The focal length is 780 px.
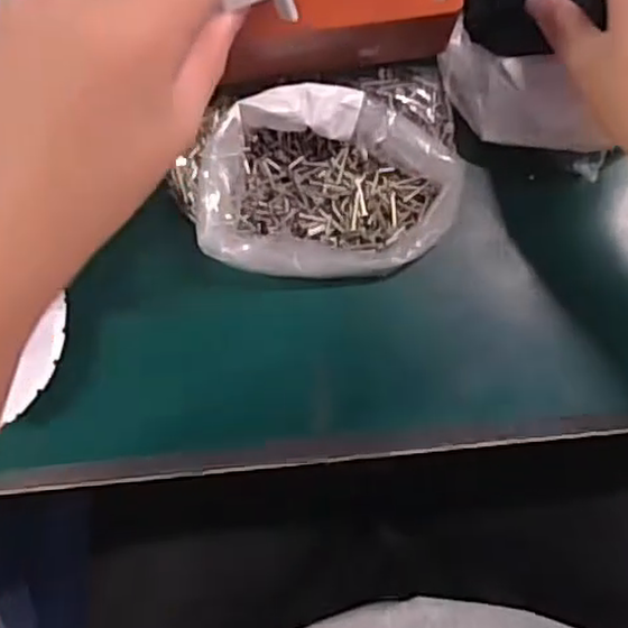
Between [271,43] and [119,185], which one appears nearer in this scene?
[119,185]

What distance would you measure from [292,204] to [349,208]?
2.8 centimetres

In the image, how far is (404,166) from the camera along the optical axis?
0.370 metres

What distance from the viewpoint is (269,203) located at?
1.245 ft

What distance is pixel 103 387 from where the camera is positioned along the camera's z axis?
370 millimetres

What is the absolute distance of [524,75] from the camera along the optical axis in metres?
0.347

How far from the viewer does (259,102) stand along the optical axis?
34.3 cm

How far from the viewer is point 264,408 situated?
1.222 feet

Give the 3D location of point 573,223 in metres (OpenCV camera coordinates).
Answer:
(0.130, -0.047, 0.387)

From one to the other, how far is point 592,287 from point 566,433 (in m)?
0.074

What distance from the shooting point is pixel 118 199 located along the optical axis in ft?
0.834

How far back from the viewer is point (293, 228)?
14.77 inches

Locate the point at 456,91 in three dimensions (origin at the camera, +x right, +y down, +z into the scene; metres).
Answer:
(0.070, -0.110, 0.371)

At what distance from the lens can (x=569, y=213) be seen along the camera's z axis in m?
0.387

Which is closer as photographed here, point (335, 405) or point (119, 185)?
point (119, 185)

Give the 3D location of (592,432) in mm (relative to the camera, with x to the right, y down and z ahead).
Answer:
(129, 53, 366)

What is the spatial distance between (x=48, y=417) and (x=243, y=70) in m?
0.185

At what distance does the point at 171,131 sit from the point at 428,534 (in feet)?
1.169

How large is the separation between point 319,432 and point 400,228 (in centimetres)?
10.5

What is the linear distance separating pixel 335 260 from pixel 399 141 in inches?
2.51
